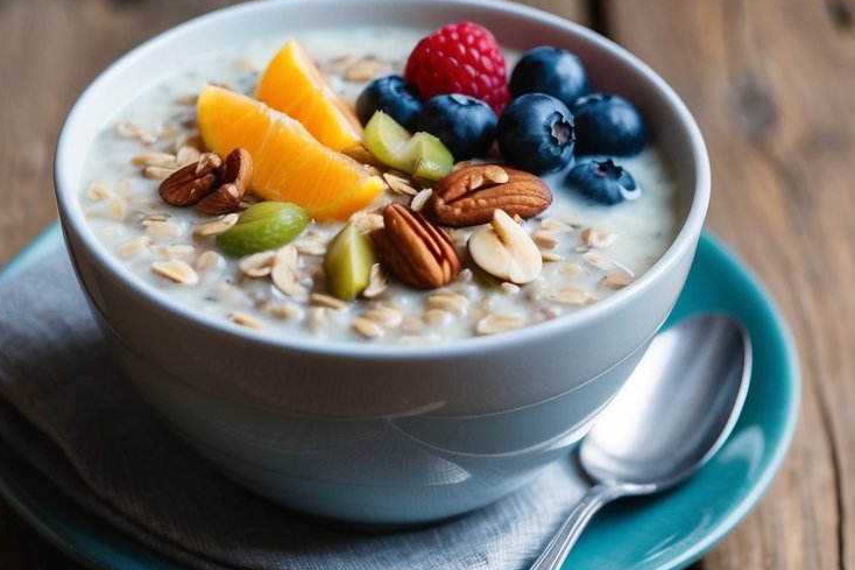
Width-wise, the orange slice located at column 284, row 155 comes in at 0.7 in.
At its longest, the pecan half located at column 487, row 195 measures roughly 1.0 in.
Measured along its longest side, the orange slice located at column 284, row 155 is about 1.6 in.
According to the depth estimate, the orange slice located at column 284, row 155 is 19.9 in from the camera.
